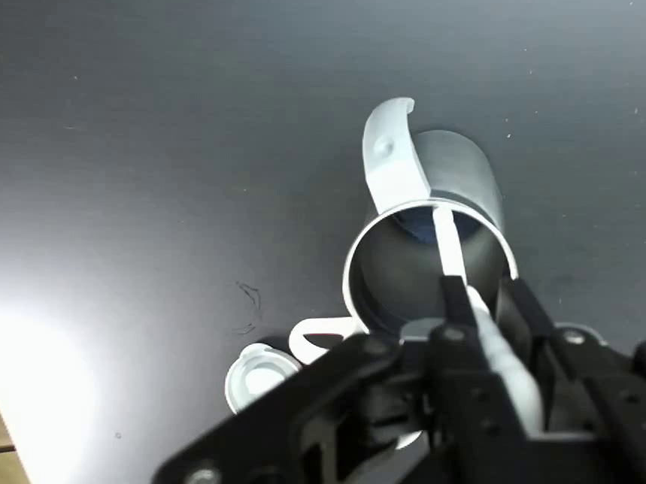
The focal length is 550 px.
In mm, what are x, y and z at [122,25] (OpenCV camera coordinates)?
(-167, -182, 489)

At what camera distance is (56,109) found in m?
0.526

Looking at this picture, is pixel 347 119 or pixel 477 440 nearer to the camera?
pixel 477 440

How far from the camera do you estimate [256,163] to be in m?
0.501

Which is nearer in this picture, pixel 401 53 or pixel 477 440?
pixel 477 440

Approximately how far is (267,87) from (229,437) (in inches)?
16.51

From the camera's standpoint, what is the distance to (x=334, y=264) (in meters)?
0.516

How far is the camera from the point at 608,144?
0.432 metres

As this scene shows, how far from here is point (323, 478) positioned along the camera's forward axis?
10.2 cm

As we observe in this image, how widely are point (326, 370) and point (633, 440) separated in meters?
0.057

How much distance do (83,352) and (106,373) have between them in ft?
0.104

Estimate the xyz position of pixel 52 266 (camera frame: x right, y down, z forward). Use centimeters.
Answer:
(-26.6, 2.5, 58.1)

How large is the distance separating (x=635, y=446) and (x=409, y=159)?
188 millimetres

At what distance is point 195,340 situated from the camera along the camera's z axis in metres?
0.574

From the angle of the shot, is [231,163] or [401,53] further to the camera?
[231,163]

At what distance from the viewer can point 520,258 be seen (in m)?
0.477

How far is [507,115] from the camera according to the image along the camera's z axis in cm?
44.3
